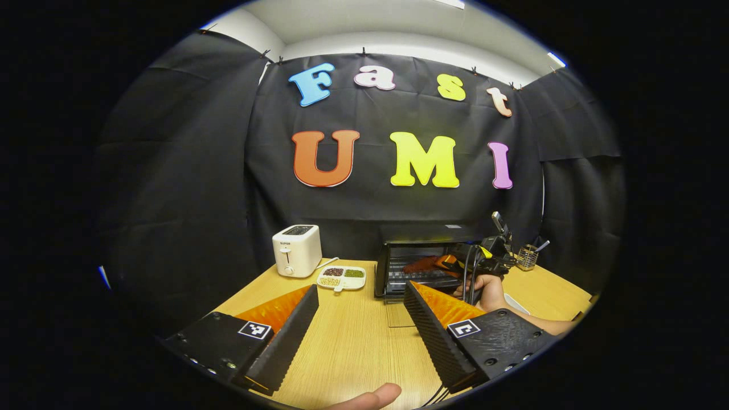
- viewer distance to pixel [253, 153]: 28.7 in
- real distance pixel [497, 253] to pixel [491, 290]: 3.8 in
- measured depth of pixel [497, 253]: 11.9 in
- sensor-to-pixel [483, 224] distance: 31.3 in
- camera depth of pixel [357, 218]: 32.0 in
- distance camera to pixel [491, 290]: 9.9 in
- camera depth of pixel [403, 229]: 20.9 in
